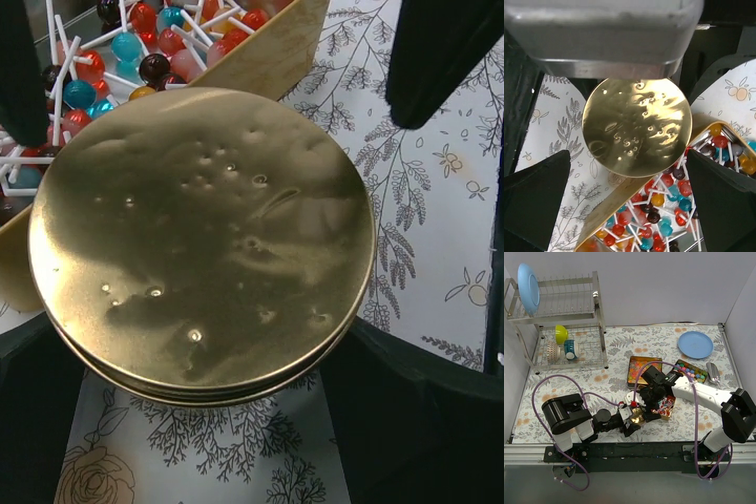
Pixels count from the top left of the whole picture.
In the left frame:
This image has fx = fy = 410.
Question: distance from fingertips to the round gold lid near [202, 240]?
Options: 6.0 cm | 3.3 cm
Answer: 6.0 cm

